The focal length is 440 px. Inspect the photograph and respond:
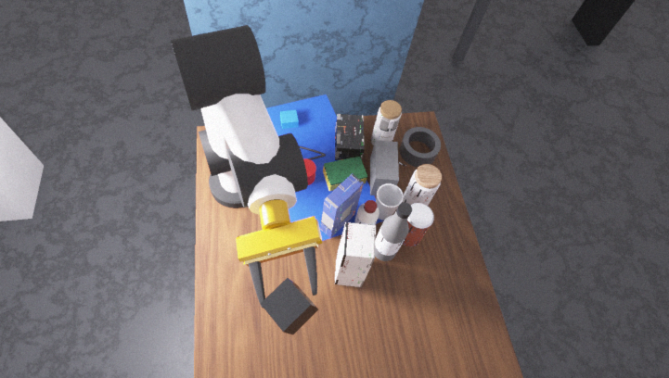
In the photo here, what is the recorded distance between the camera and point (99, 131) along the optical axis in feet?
7.273

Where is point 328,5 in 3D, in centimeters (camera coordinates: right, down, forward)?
(-2.0, -57.0, 133.3)

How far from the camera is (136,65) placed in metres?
2.456

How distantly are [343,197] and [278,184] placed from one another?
282mm

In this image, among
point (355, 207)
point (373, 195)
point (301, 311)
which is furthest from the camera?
point (373, 195)

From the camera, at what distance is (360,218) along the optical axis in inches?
41.61

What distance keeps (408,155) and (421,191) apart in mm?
184

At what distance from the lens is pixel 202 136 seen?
94.8 centimetres

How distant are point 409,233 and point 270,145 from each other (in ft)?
1.557

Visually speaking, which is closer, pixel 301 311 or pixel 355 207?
pixel 301 311

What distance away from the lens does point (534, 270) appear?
205.1 cm

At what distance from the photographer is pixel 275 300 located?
65.4 cm

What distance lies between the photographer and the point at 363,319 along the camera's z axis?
1016 millimetres

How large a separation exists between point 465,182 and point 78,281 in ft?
6.096

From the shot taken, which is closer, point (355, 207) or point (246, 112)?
point (246, 112)

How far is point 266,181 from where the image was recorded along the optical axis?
2.366 feet

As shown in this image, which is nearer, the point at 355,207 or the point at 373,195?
the point at 355,207

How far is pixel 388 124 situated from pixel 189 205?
1.254 metres

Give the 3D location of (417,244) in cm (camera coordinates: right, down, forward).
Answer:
(20.9, 13.9, 110.8)

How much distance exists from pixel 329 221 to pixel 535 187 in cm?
163.6

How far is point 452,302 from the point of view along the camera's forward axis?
1054 millimetres

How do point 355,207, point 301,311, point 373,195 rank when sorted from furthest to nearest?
point 373,195
point 355,207
point 301,311

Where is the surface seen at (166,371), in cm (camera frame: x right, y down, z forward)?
(-65.4, 71.0, 170.5)
